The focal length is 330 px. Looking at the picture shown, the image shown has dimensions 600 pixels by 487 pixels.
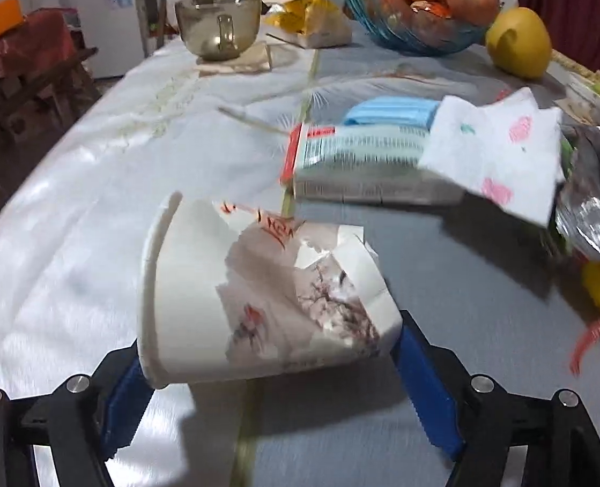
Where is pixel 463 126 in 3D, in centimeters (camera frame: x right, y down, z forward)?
(10.1, -7.0, 17.6)

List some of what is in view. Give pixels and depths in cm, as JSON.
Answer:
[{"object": "crushed paper cup", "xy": [264, 293], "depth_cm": 9.0}, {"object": "desk", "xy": [389, 422], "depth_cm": 11.6}, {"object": "tissue pack", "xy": [361, 159], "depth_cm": 17.9}]

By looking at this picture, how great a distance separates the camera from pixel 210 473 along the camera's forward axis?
0.325 feet

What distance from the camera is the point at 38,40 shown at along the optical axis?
945mm

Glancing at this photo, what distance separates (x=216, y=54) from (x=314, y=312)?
1.194 ft

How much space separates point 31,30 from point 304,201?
1.656m

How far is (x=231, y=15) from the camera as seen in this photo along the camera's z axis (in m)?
0.297

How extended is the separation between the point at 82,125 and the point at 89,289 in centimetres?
20.4

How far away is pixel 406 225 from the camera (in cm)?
18.7

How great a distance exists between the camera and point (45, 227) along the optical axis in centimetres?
17.0

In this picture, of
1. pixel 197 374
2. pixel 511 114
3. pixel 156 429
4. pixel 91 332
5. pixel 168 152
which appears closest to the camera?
pixel 197 374

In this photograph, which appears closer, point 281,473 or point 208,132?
point 281,473

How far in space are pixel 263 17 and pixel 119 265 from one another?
48.1 cm

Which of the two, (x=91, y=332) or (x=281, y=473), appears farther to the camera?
(x=91, y=332)

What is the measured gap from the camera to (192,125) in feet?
0.814

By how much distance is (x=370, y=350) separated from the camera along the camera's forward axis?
0.296 ft

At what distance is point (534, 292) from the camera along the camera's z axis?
6.26 inches

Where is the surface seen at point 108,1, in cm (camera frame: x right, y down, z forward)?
(-129.0, -165.7, 152.1)
